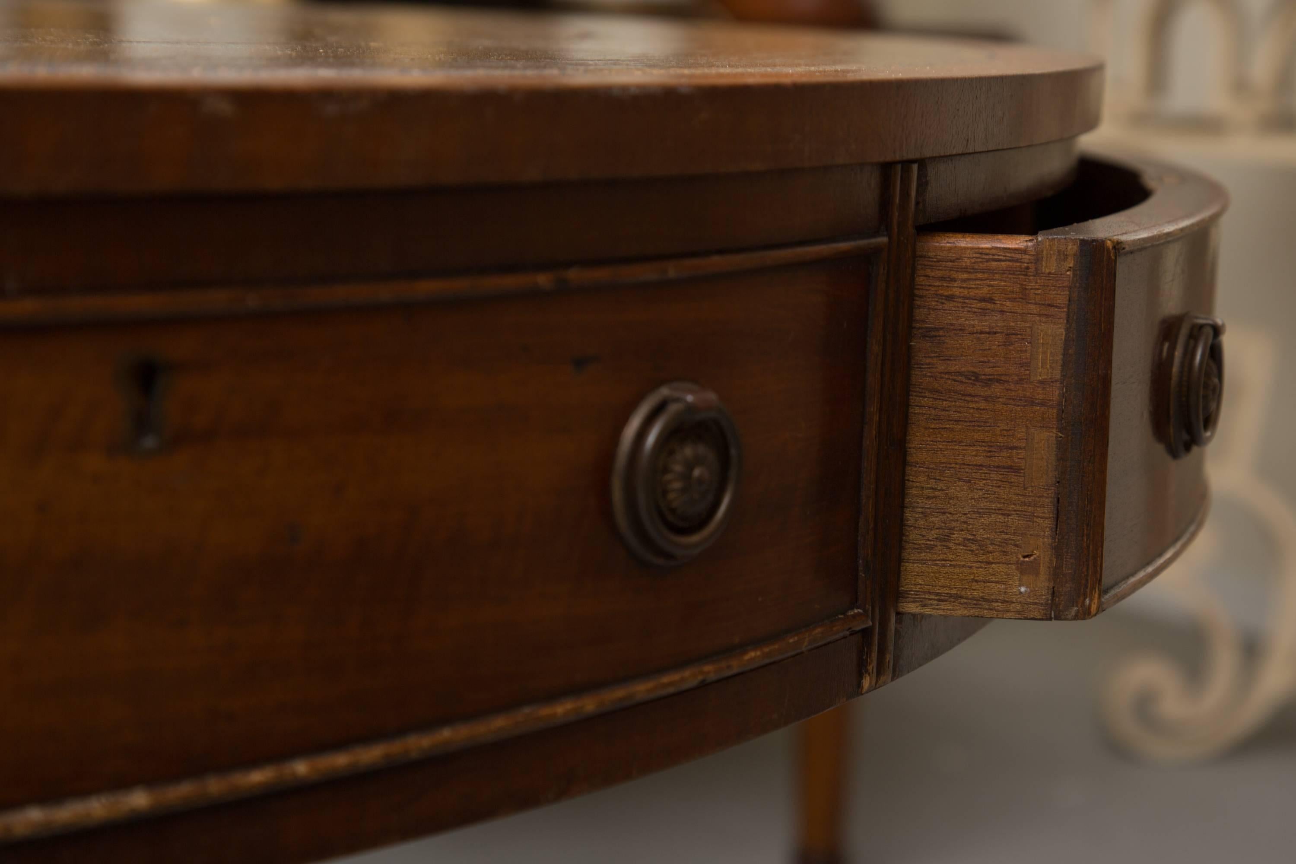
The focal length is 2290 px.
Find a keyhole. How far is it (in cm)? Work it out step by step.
Pixel: (144, 403)
Endpoints: (144, 358), (145, 452)
Apparent size = √((145 − 144)² + (452 − 358)²) = 94 px
True size ≈ 2.1 cm
Distance from the camera = focal length × true size ÷ apparent size = 2290 × 2.1 ÷ 94 = 51.2 cm
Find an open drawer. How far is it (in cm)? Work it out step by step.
Pixel: (1062, 397)
Endpoints: (995, 614), (1132, 163)
Apparent size = √((1132 − 995)² + (614 − 163)²) = 471 px
True size ≈ 13.1 cm
Distance from the camera = focal length × true size ÷ apparent size = 2290 × 13.1 ÷ 471 = 63.7 cm
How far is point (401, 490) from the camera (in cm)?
54.8
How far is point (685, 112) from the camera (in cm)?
56.3
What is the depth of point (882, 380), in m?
0.63
